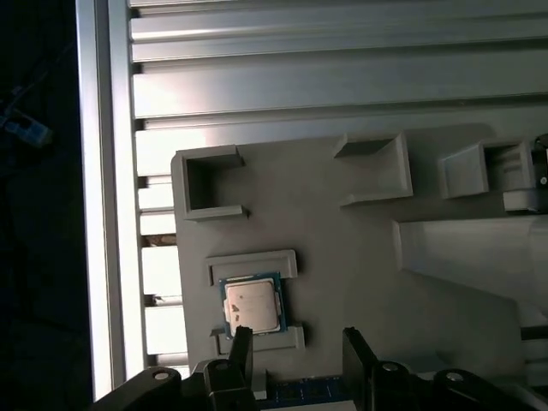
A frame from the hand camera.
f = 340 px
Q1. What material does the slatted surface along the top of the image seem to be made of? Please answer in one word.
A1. Metal

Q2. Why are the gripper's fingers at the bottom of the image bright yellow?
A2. They are black, not yellow.

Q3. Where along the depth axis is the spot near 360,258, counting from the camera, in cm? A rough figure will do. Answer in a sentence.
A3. I'd estimate 22 cm.

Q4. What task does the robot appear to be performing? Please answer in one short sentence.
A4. The robot appears to be handling computer components, possibly for assembly.

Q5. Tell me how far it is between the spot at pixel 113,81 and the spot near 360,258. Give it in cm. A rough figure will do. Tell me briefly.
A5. Roughly 21 cm.

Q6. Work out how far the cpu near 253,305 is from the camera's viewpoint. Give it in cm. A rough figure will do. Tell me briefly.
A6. About 21 cm from the camera.

